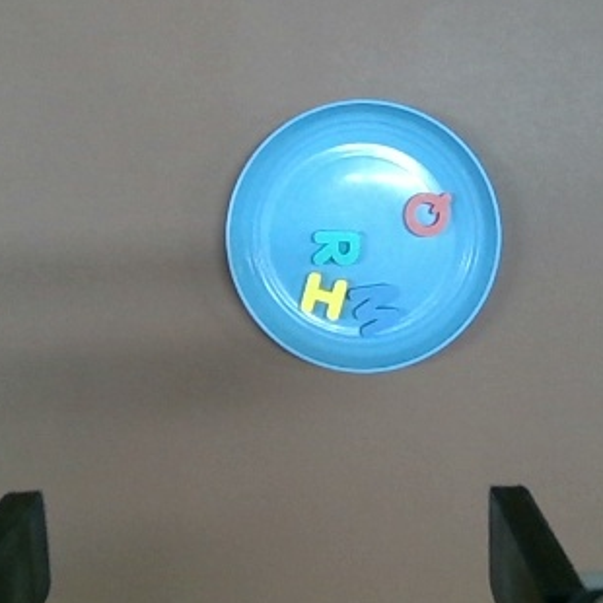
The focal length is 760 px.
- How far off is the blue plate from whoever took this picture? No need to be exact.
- Roughly 559 mm.
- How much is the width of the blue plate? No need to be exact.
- About 198 mm.
